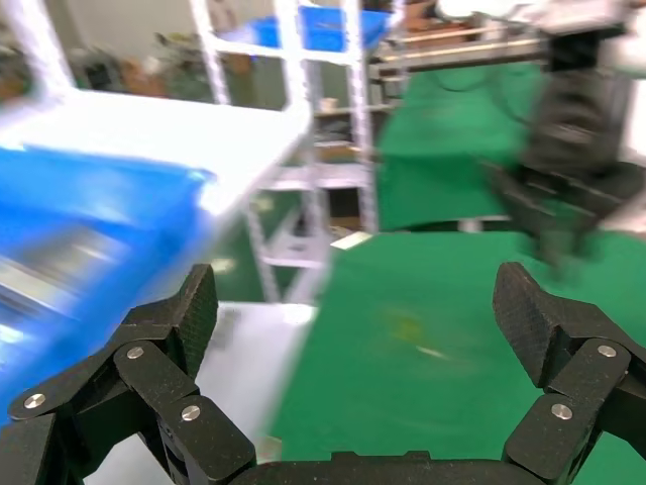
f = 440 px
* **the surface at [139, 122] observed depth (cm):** 76.4
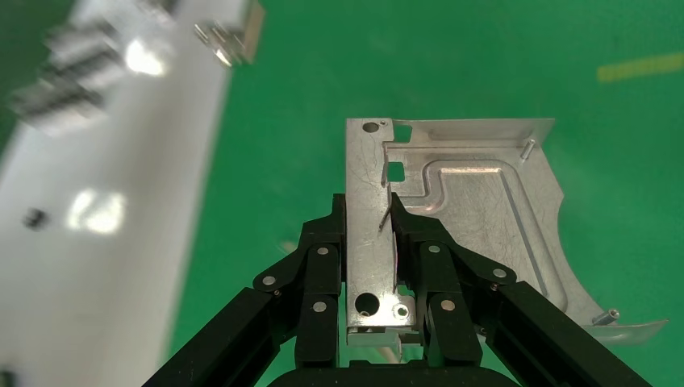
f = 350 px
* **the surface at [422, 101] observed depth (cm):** 26.3
